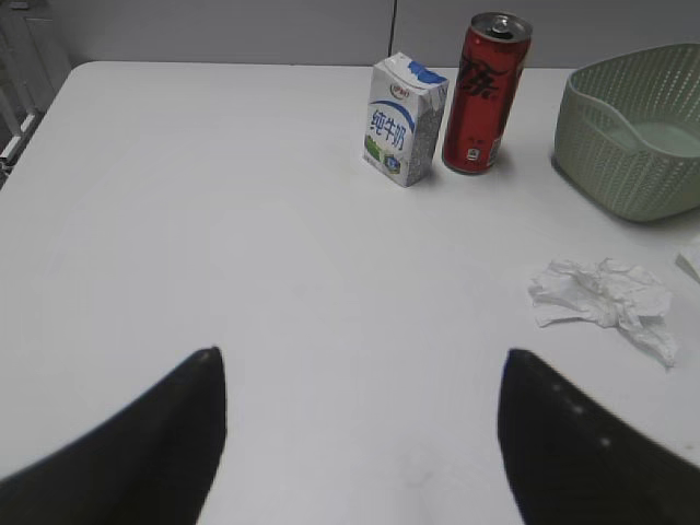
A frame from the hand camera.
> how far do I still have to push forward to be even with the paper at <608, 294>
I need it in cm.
28.3 cm
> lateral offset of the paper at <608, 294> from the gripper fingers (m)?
Right 0.198 m
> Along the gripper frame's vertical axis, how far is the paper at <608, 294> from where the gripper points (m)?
Down 0.116 m
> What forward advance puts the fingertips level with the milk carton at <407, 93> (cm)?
36.2 cm
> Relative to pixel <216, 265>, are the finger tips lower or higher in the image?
Lower
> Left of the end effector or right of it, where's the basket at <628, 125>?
Right
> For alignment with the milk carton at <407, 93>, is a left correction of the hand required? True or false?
False
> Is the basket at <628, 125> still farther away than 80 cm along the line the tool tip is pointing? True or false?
False
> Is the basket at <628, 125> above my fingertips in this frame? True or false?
True
